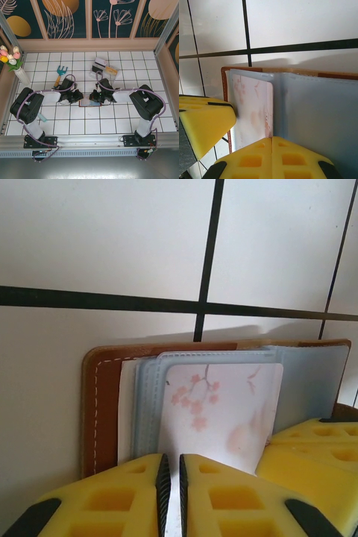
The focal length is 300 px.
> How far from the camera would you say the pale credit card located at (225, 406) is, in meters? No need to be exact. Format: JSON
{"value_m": 0.10}
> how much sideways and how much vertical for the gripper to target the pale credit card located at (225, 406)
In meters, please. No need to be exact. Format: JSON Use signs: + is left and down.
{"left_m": -0.02, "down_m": -0.01}
